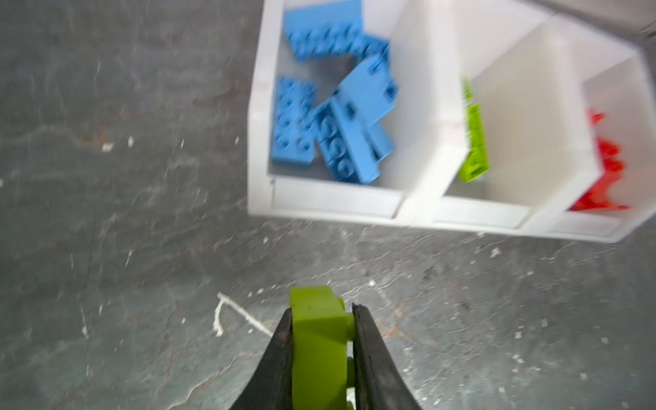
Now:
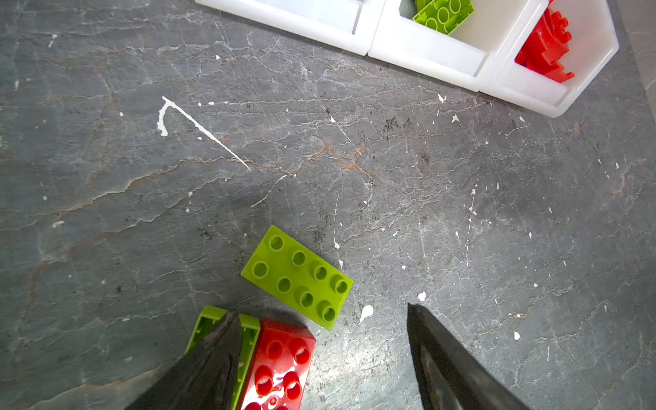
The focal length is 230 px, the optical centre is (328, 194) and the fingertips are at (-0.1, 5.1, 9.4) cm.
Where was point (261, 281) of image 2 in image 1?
out of view
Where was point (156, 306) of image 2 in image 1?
out of view
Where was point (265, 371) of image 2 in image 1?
out of view
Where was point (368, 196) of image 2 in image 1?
[408, 363]
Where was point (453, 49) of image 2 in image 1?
[496, 210]
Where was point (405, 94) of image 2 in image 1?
[442, 237]
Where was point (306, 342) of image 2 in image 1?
out of view
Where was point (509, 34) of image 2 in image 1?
[557, 198]
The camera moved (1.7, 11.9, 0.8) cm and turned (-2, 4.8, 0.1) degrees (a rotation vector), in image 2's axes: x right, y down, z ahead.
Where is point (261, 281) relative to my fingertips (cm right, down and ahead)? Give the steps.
Same point in image 1: out of view, so can't triangulate
Depth: about 13.2 cm
Right of the camera: about -3.8 cm
Down from the camera: about 4.7 cm
From the fingertips = (right, down, depth) - fingertips = (-3.8, 4.7, 13.2) - (-0.1, 5.1, 9.4) = (-3.7, -0.4, 3.8) cm
Between the fingers? no
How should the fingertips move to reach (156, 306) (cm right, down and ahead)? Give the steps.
Same point in image 1: out of view, so can't triangulate
Depth: about 12.9 cm
Right of the camera: about -9.6 cm
Down from the camera: about 5.9 cm
From the fingertips = (right, down, depth) - fingertips = (-9.6, 5.9, 12.9) - (-0.1, 5.1, 9.4) = (-9.5, 0.8, 3.5) cm
Between the fingers? no
